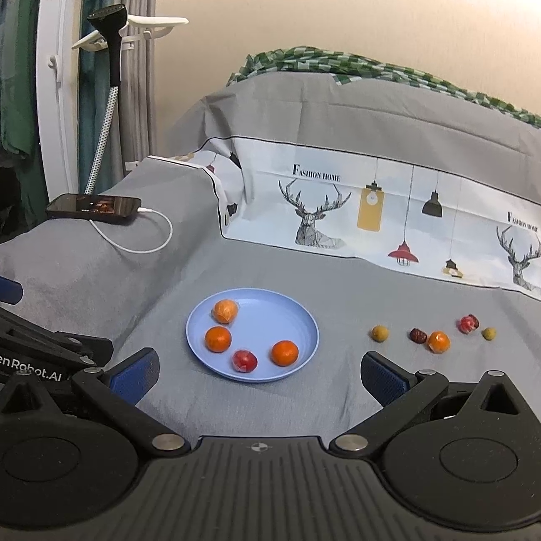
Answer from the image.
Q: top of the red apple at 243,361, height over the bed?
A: roughly 0.028 m
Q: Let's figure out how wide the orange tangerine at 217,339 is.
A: roughly 0.038 m
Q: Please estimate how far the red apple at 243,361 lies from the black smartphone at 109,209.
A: roughly 0.316 m
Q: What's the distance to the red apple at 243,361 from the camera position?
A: roughly 0.408 m
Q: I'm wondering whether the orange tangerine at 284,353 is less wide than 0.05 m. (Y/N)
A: Y
